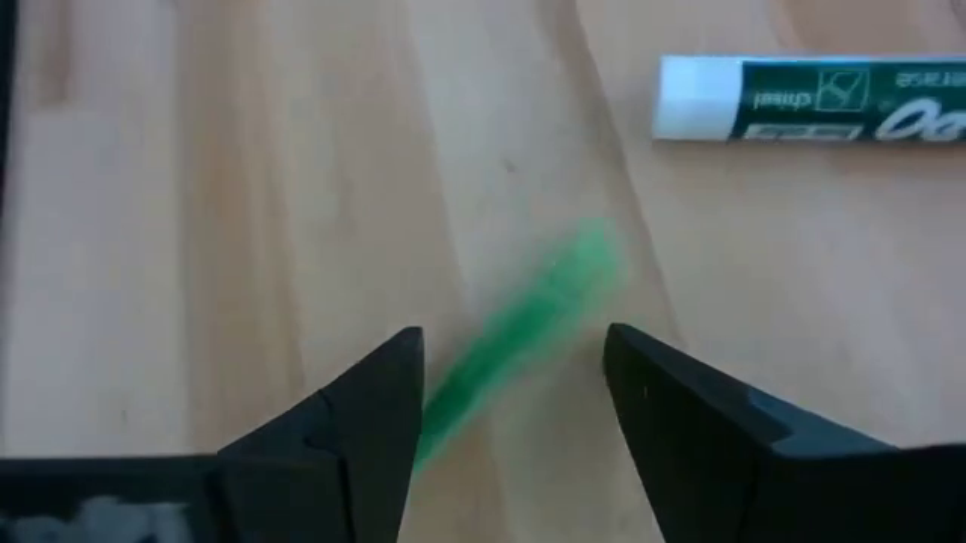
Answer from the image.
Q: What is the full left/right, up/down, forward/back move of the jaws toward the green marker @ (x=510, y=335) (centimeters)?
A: 0.4 cm to the left, then 0.2 cm up, then 0.4 cm forward
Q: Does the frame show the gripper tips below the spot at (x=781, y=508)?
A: no
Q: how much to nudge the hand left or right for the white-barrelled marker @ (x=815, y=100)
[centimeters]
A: 5.6 cm to the right
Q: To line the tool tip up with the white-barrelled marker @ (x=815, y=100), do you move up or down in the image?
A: up
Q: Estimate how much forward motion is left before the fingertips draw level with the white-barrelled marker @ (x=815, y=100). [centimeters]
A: 0.6 cm
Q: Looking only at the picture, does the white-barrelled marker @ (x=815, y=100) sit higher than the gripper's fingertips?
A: yes
